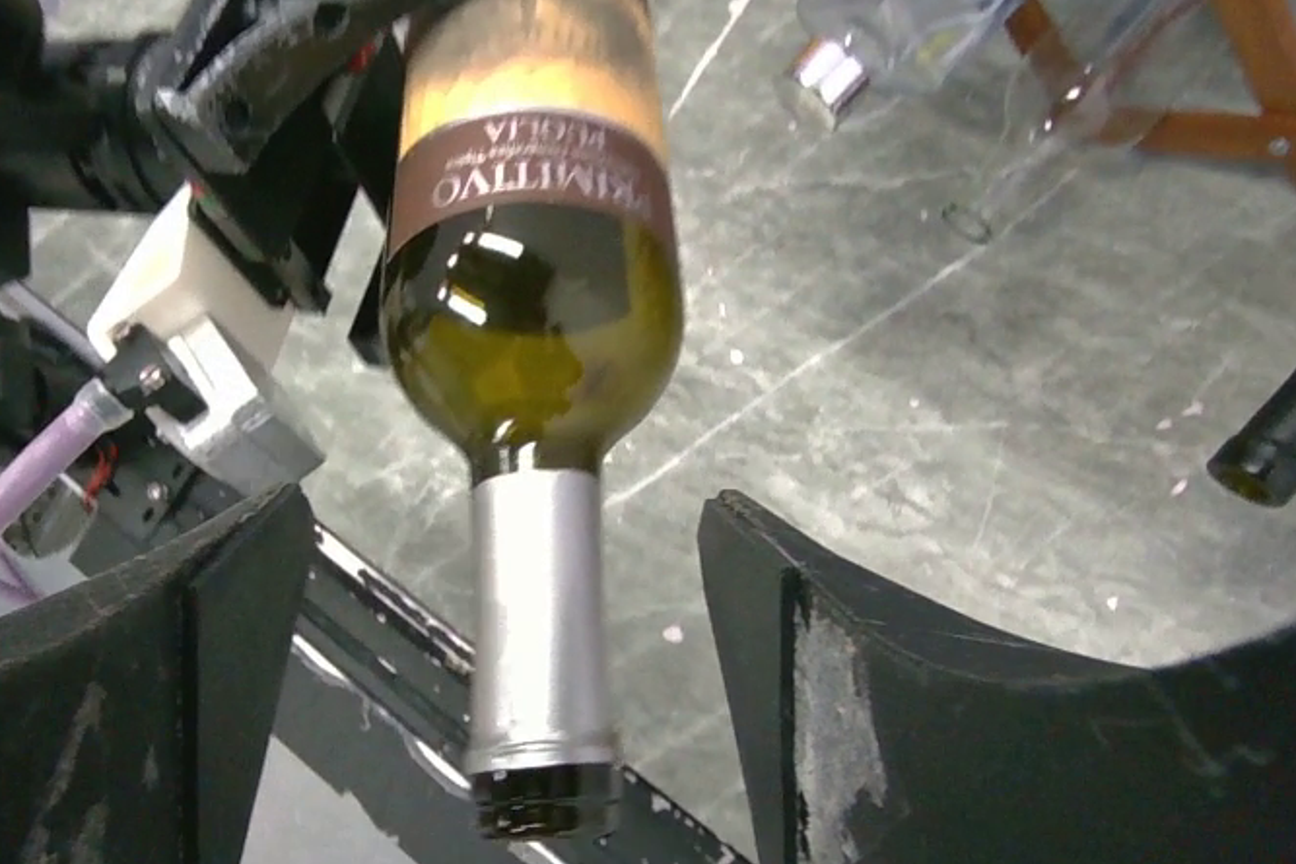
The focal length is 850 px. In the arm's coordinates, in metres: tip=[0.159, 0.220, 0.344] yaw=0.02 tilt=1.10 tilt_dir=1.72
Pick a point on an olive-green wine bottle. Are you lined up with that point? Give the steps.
Olive-green wine bottle: at (531, 298)
Spot straight below the gripper: (541, 515)
Error right in the image ≈ -0.001 m
Error up in the image ≈ 0.046 m
Image right, in the arm's axes = (cos(yaw), sin(yaw)) = (cos(0.02), sin(0.02)) = (1.000, 0.020)
Image up, in the arm's axes = (-sin(yaw), cos(yaw)) = (-0.020, 1.000)
Move = error right × image right + error up × image up = -0.001 × (1.000, 0.020) + 0.046 × (-0.020, 1.000) = (-0.002, 0.046) m
Goal = tip + move = (0.159, 0.220) + (-0.002, 0.046) = (0.157, 0.266) m
Length of the move = √((-0.002)² + 0.046²) = 0.046 m
Lined up (within 0.02 m)? 0.046 ≥ 0.02, so no
